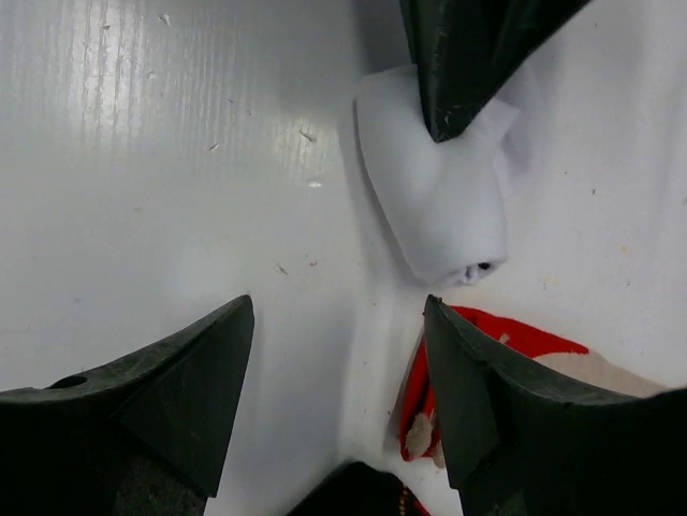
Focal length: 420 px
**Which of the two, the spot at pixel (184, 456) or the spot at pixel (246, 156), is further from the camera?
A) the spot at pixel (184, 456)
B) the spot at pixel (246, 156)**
B

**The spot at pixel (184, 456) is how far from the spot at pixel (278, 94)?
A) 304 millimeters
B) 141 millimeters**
B

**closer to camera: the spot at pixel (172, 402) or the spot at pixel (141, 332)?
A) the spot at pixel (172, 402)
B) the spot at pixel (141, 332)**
A

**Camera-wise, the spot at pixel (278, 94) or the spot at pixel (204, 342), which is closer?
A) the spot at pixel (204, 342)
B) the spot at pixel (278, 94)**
A

